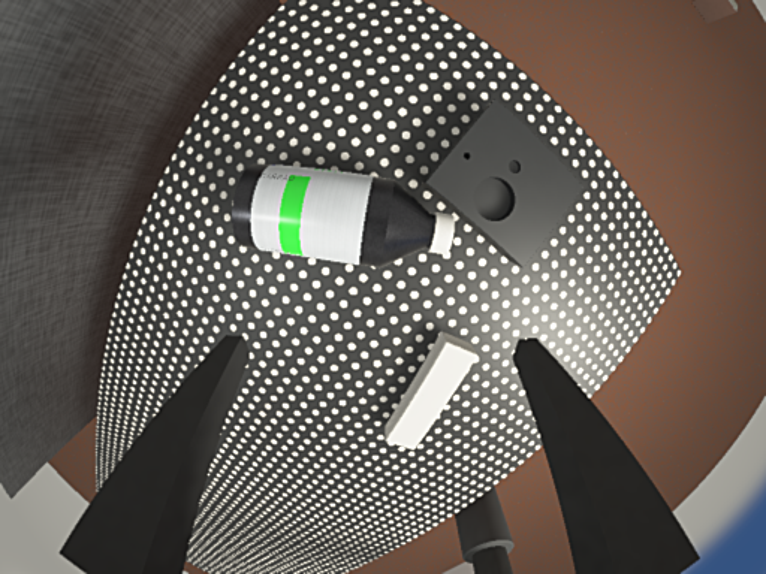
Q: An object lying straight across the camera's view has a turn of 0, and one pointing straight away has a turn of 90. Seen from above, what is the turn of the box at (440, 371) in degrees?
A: 65
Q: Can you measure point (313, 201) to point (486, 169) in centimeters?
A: 12.8
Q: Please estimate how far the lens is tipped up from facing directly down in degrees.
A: 15
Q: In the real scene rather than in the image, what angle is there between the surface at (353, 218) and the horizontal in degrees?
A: 3
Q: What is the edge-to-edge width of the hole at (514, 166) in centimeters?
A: 1.1
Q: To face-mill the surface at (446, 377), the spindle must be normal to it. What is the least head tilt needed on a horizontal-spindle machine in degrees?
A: 90
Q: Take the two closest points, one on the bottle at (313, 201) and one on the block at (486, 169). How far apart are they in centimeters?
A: 0.6
